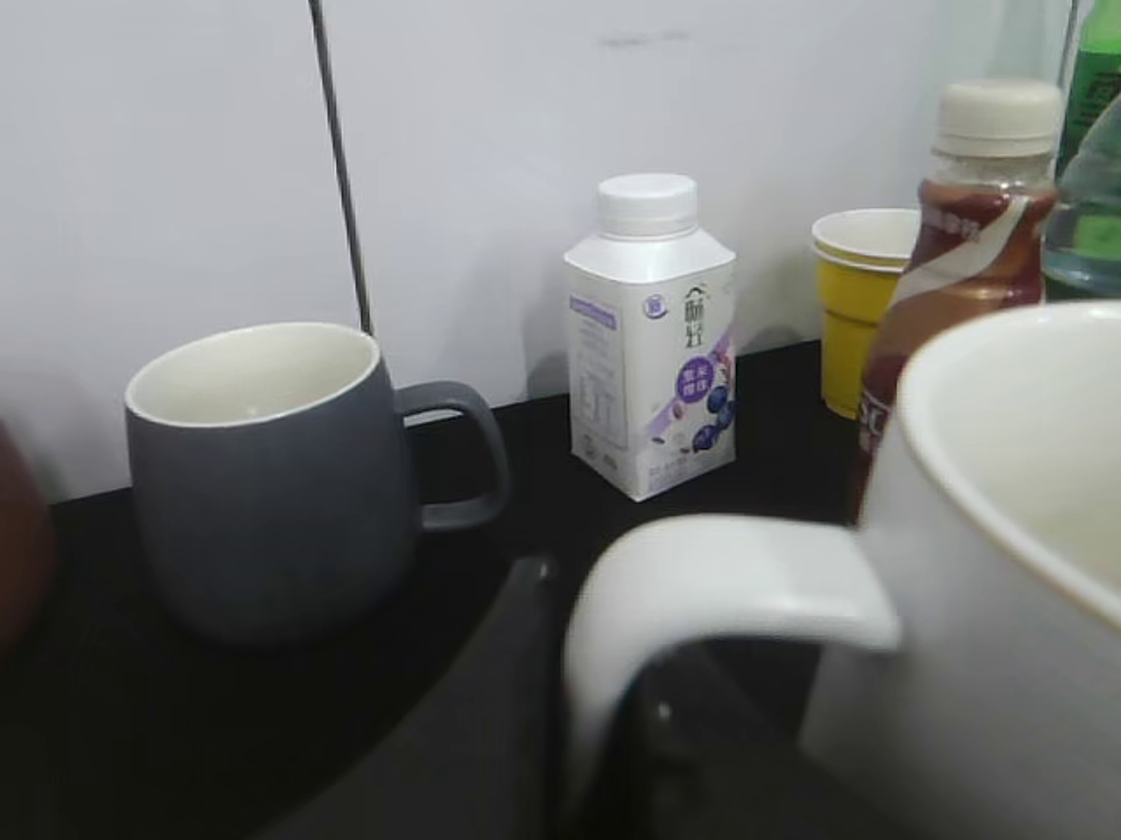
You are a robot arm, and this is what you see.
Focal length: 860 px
Question: Suppose someone pokes the yellow cup so it slides right in the picture; does it go toward the centre or away from the centre of the frame?
Answer: away from the centre

Question: To make 'the yellow cup is ___ the camera than the Nescafe bottle at <987, 200>' false, which would you put in the blank, closer to or farther from?
Answer: closer to

Question: Would a student be correct in claiming the camera is closer to the Nescafe bottle at <987, 200> than to the yellow cup?
Answer: yes

Question: Does dragging the yellow cup rightward take it away from the middle of the image?
Answer: yes

